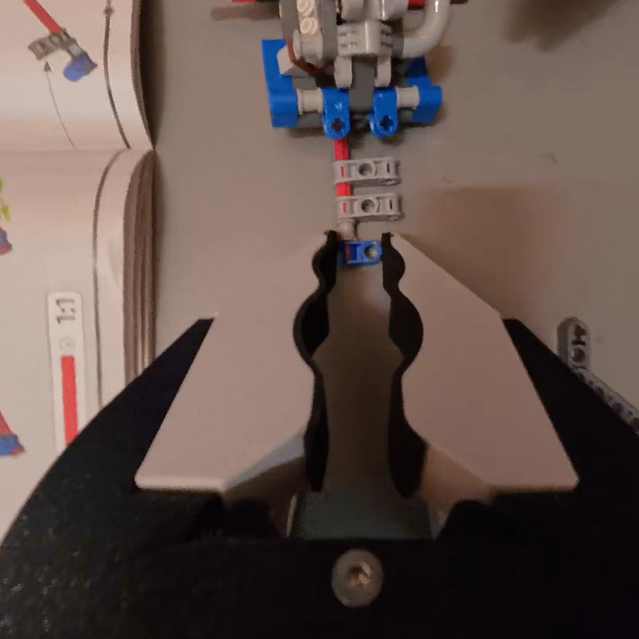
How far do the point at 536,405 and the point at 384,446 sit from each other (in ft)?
0.27

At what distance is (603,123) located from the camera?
0.481ft

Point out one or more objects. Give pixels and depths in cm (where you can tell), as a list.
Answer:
- grey table [625,158]: 14.6 cm
- long grey beam [625,401]
- small blue connector [362,252]: 14.7 cm

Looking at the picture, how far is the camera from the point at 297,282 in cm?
10.9

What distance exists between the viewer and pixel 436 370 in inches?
3.27

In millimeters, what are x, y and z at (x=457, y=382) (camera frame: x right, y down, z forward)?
(27, 12, 80)

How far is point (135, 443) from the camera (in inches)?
2.95

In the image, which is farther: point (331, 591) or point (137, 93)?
point (137, 93)

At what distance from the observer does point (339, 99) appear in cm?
12.7

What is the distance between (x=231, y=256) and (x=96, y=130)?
2.48 inches

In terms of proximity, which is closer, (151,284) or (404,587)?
(404,587)

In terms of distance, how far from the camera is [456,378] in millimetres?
81

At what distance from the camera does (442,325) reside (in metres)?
0.09

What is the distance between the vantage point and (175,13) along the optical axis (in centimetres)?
15.8

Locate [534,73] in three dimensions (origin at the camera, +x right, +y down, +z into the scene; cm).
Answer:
(8.3, -9.5, 14.9)

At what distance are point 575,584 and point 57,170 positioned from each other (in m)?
0.17

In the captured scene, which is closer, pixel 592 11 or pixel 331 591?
pixel 331 591

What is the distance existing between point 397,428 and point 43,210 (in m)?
0.13
